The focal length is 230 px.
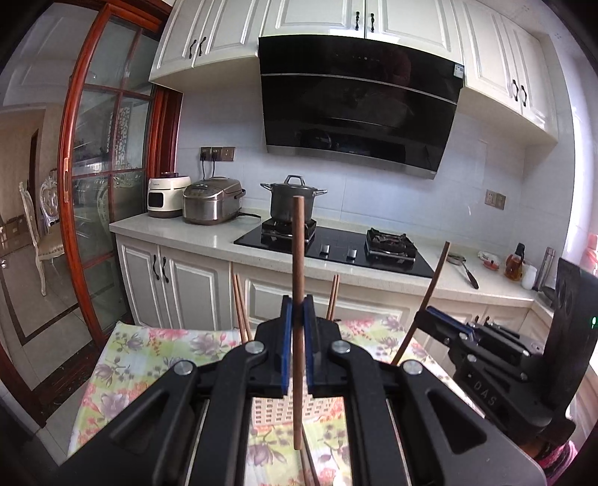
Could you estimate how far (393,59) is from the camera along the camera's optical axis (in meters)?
0.66

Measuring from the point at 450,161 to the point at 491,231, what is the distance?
531 mm

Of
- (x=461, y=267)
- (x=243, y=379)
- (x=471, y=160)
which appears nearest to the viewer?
(x=243, y=379)

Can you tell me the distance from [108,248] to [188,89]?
115.1 cm

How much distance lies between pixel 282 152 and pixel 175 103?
3.012ft

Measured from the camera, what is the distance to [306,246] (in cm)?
91.4

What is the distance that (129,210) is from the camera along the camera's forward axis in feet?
4.02

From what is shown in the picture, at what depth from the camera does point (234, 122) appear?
48.07 inches

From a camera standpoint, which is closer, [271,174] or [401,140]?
[401,140]

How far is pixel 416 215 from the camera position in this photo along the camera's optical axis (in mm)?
1175

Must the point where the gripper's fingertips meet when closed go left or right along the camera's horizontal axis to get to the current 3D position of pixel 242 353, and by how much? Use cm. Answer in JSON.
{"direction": "left", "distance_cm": 2.0}

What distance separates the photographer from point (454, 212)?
111.5cm

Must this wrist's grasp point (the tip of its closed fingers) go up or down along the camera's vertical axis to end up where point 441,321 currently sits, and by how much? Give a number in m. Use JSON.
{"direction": "down", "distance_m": 0.025}

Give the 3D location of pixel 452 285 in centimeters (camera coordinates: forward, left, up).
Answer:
(70.2, -56.9, -14.3)

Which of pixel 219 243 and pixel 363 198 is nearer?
pixel 219 243

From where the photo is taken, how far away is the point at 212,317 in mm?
951

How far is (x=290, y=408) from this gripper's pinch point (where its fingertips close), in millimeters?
271

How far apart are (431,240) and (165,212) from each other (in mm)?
1491

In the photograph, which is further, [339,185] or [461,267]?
[339,185]

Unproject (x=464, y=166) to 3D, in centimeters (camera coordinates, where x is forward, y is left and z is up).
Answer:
(101.9, -96.4, 46.0)

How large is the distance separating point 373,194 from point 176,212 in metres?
1.08

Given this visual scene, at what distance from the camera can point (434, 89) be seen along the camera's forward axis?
2.261 feet

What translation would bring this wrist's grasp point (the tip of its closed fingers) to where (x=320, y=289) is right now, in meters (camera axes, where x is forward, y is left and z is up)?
(0.657, -0.077, -0.114)

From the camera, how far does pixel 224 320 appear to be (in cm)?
93.8

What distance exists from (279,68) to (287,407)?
114.8cm

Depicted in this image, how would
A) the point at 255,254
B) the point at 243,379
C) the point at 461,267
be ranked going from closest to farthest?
the point at 243,379 → the point at 255,254 → the point at 461,267

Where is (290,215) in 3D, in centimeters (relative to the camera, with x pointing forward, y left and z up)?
(94.7, 3.0, 12.6)
